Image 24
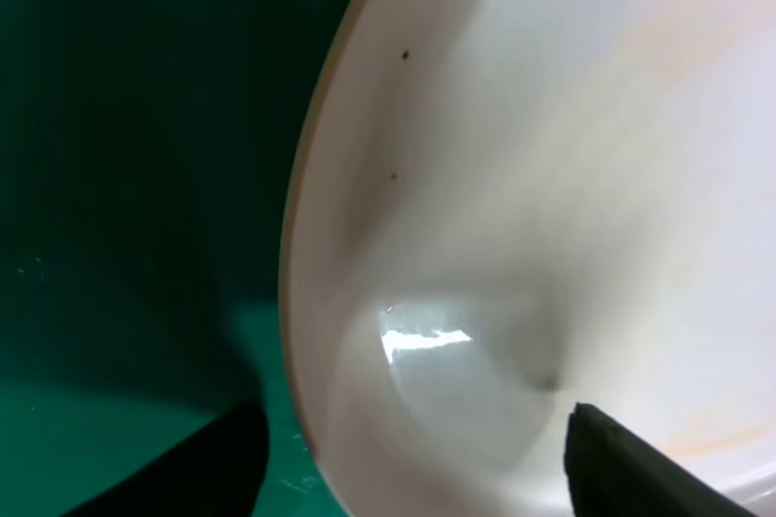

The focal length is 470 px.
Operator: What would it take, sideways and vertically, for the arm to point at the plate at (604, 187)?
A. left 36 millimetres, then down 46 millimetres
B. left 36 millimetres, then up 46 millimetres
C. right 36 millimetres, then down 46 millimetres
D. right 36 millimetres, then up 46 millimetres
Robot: D
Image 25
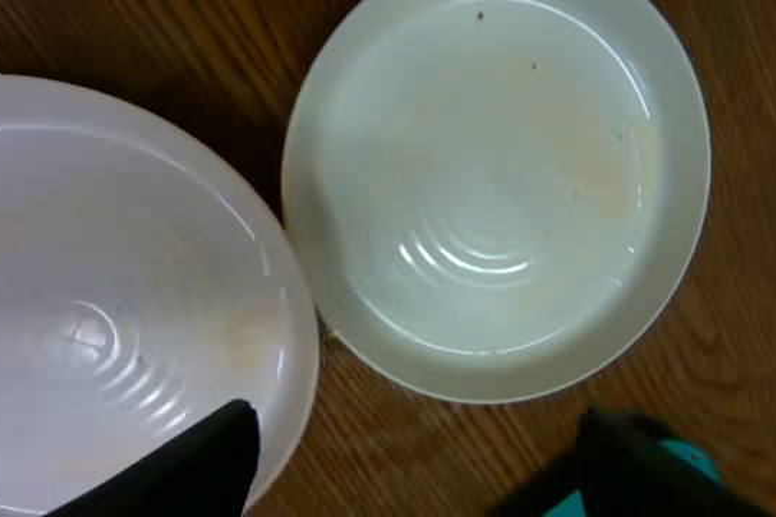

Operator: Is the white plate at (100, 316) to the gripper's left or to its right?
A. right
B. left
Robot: B
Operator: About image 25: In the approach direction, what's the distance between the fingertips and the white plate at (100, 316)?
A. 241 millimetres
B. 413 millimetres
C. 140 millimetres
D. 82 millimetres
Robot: D
